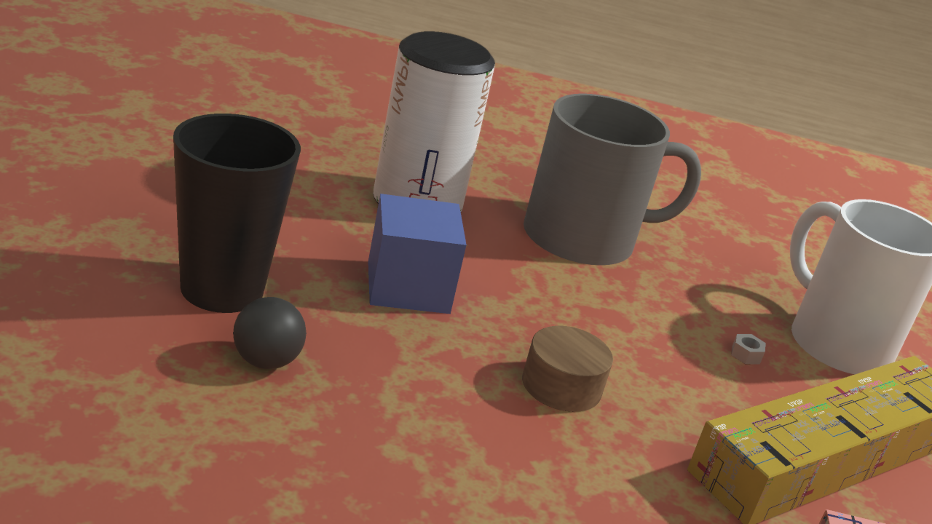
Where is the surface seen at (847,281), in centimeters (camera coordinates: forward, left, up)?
(73.0, -24.4, -1.2)

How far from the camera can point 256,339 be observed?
0.612 m

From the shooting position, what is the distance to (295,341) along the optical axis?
2.033ft

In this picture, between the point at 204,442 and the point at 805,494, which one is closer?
the point at 204,442

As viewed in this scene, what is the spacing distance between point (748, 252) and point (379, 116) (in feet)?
1.048

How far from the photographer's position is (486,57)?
0.770 meters

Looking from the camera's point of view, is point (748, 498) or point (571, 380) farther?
point (571, 380)

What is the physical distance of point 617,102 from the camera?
829 millimetres

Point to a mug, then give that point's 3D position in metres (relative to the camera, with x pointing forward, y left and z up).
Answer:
[601,179], at (0.773, -0.092, 0.056)

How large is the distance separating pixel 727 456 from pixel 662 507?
44 mm

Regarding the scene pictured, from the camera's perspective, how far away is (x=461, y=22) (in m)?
3.317

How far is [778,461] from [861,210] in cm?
24.1

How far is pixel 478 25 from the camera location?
10.903 feet

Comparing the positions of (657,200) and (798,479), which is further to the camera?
(657,200)

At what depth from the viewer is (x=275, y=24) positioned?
3.545ft

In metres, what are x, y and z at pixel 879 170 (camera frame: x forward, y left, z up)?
(1.068, -0.387, 0.085)

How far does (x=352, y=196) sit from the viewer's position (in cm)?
82.5

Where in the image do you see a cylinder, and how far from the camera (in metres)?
[567,368], 0.647 metres

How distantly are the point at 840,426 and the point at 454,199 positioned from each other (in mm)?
307
